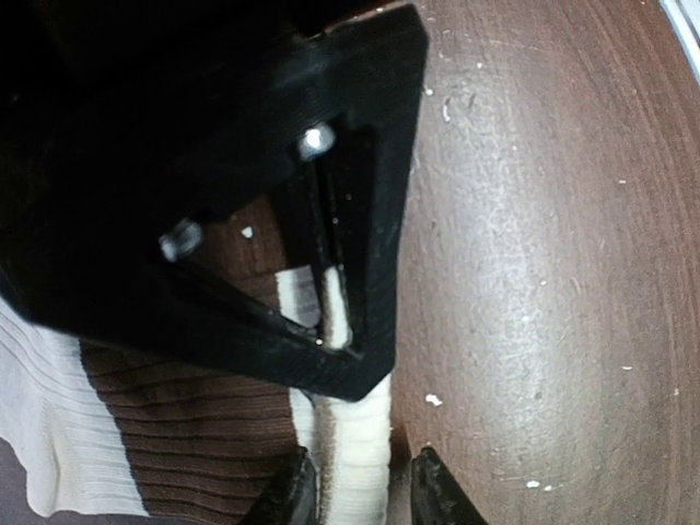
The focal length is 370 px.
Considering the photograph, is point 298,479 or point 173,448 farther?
point 173,448

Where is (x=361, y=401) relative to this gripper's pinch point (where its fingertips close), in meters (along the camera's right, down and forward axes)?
(-0.001, -0.018, 0.003)

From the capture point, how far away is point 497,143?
0.104 m

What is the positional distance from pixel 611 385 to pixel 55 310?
14.3 cm

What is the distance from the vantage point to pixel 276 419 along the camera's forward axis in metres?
0.100

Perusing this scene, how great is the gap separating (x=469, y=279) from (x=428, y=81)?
0.207 ft

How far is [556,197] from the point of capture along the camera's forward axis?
0.103m

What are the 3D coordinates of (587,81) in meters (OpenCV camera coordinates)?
(0.084, -0.070, 0.104)

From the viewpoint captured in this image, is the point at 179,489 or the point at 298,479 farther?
the point at 179,489

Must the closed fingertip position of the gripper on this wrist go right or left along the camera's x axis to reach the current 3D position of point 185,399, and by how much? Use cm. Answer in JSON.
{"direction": "left", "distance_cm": 5.4}

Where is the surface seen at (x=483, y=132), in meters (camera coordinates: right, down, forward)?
(0.038, -0.043, 0.104)

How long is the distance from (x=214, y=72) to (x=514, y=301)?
0.321 ft

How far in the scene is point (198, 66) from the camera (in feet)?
0.098

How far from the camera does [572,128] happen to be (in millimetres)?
104

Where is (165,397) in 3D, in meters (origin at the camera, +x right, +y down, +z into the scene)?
(-0.060, 0.038, 0.099)

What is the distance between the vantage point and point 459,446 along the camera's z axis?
0.102 meters

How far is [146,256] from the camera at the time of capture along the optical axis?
0.035m

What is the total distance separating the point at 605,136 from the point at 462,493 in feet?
0.398

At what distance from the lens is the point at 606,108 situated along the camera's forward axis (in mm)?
104

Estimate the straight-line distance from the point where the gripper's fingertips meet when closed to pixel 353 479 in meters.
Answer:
0.007

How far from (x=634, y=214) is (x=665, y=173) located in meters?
0.027

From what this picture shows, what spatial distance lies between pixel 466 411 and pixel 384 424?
1.00 inches

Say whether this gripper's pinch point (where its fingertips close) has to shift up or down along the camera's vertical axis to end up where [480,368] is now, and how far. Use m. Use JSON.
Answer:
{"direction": "up", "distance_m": 0.025}

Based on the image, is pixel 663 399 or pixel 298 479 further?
pixel 663 399

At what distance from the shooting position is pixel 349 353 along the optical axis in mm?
82
